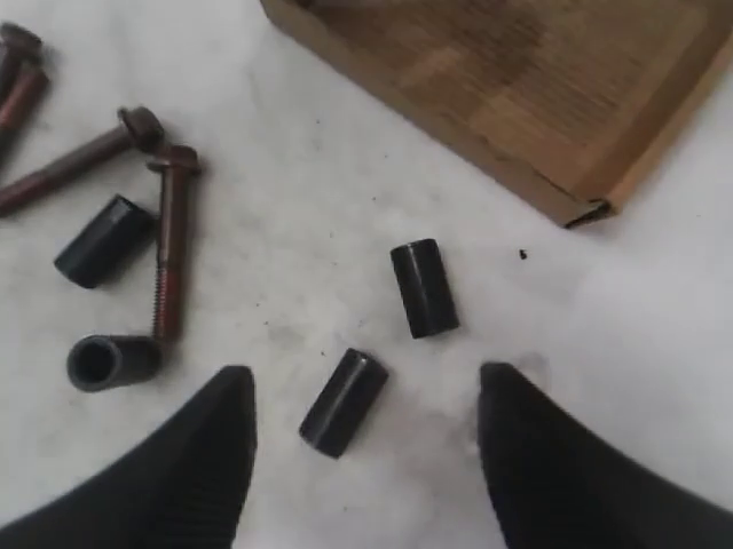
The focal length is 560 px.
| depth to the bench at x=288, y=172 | 22.7 cm |
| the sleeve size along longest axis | 3.6 cm |
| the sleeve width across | 1.8 cm |
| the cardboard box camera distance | 22.8 cm |
